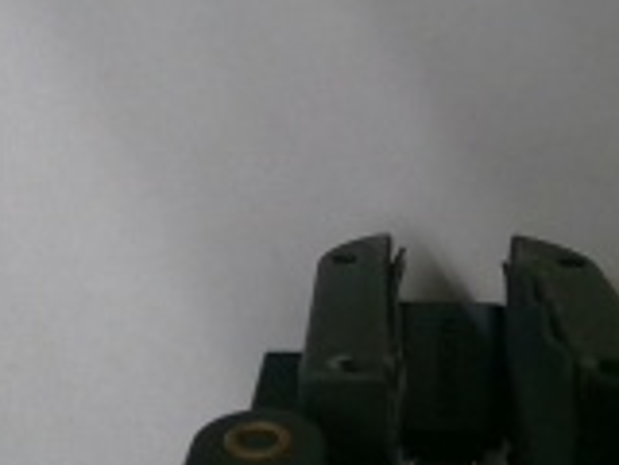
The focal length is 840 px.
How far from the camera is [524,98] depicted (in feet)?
0.394

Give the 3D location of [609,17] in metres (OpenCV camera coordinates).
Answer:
(0.044, -0.032, 0.122)

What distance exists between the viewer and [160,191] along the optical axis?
12.2 cm

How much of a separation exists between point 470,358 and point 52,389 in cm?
6.0

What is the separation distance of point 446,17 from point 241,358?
0.191 feet

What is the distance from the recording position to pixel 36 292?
0.395 feet

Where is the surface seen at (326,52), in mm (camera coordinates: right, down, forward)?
(3, -27, 125)

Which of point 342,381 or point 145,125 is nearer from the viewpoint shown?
point 342,381

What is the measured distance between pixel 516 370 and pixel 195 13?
0.076 meters

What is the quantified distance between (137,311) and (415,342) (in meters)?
0.047

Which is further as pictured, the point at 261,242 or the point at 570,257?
the point at 261,242

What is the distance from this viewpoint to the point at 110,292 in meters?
0.119

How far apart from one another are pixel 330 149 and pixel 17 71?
4.9 centimetres

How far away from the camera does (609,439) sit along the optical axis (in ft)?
0.220

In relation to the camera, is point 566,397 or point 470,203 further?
point 470,203

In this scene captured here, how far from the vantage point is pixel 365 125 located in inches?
4.79

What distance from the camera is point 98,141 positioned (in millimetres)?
125

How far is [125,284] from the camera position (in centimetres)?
11.9

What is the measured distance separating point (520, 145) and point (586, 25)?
0.071ft

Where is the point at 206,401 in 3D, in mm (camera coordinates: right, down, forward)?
(-14, 23, 114)

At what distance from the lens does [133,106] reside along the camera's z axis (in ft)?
0.414
